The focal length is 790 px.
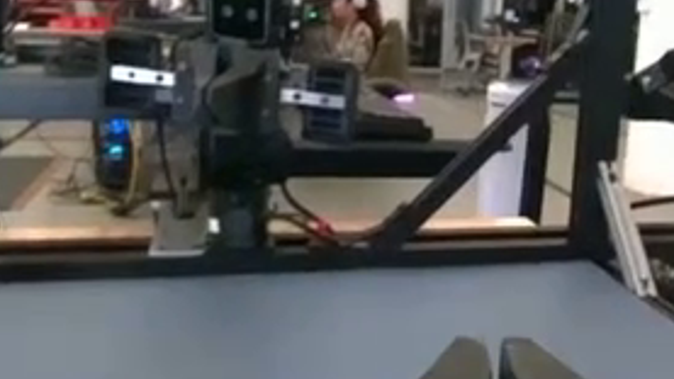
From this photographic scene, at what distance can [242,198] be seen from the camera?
2.492 feet

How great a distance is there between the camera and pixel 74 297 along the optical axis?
69.2 centimetres

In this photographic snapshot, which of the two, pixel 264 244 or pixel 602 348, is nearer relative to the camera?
pixel 602 348

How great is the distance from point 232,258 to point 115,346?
177 mm

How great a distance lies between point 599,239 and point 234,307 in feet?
1.237

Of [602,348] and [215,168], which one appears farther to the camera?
[215,168]

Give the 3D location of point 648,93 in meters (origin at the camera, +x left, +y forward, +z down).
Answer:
(-0.362, 0.888, -0.112)

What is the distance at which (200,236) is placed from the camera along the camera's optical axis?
0.781m

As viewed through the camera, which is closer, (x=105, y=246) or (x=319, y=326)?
(x=319, y=326)

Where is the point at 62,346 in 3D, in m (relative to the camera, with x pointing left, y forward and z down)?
(0.200, 0.597, 0.116)

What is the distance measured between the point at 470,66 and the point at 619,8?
11.329ft

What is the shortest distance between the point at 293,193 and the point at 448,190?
324 mm

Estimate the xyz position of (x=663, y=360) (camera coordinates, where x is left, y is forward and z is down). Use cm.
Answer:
(-25.4, 58.3, 13.3)

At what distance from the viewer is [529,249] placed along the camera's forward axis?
0.796m

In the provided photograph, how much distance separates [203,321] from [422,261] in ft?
0.782

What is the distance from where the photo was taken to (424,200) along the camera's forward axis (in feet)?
2.569

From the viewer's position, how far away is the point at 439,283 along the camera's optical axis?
73.8cm

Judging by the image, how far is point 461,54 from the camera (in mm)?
4138

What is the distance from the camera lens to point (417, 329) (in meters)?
0.634

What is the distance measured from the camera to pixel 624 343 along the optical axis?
61.2 cm

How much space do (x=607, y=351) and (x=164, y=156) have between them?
0.438m
